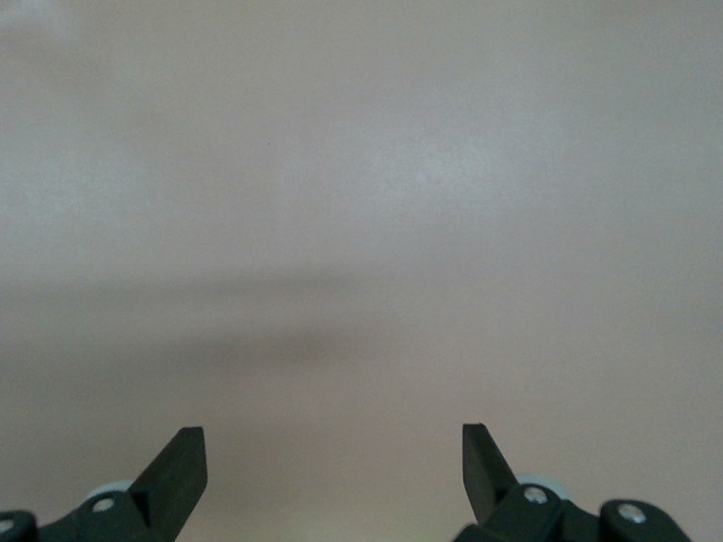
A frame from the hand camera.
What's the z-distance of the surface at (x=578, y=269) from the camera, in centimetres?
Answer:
60.6cm
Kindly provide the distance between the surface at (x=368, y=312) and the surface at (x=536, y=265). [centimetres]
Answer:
24.2cm
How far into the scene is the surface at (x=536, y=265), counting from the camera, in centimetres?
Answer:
60.7cm
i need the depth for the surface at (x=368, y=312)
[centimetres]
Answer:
61.9cm
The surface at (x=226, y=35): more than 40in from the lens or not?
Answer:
no
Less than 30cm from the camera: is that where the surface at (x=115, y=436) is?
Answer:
no
